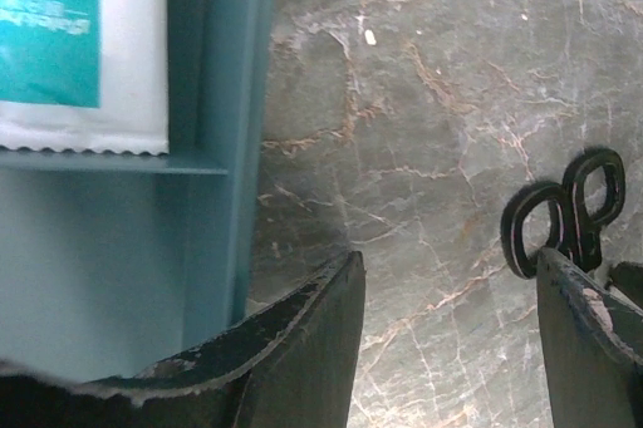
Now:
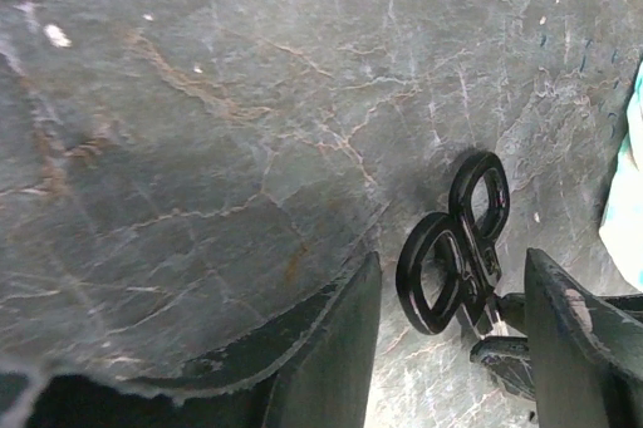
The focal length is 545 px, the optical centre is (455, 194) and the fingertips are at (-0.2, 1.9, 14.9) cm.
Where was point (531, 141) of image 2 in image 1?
out of view
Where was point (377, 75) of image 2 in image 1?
[549, 96]
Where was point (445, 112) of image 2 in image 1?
[592, 134]
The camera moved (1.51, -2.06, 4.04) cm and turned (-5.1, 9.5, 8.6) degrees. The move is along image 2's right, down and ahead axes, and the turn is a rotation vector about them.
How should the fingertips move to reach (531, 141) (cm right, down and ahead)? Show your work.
Same point in image 1: out of view, so can't triangulate
Estimated depth ~ 20.4 cm
Right of the camera = (x - centre x) * depth / focal length = (531 - 455) * 20.4 / 545 = 2.8 cm
Down from the camera = (y - centre y) * depth / focal length = (141 - 194) * 20.4 / 545 = -2.0 cm
Offset = (right, down, depth) - fingertips = (2.8, -2.0, 20.4) - (-0.2, 1.9, 14.9) = (3.0, -3.9, 5.5) cm
Between the fingers? no
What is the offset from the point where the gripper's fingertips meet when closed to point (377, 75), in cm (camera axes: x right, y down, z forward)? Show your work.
Same point in image 1: (549, 96)
Lens distortion: small
With the camera's turn undone = (549, 96) rotated by (5.1, -9.5, -8.6) degrees = (440, 40)
Disparity in x = 440 - 377 = 63 px
Pixels from centre = 440 - 455 = -15 px
Depth = (focal length * move right - pixels from centre * move ahead) / disparity = (545 * 1.51 - (-15) * 4.04) / 63 = (822.95 - (-60.6)) / 63 = 883.55 / 63 = 14.0 cm
Right of the camera = (x - centre x) * depth / focal length = (377 - 455) * 14.0 / 545 = -2.0 cm
Down from the camera = (y - centre y) * depth / focal length = (75 - 194) * 14.0 / 545 = -3.1 cm
Offset = (right, down, depth) - fingertips = (-2.0, -3.1, 14.0) - (-0.2, 1.9, 14.9) = (-1.8, -5.0, -0.9) cm
Between the fingers? no
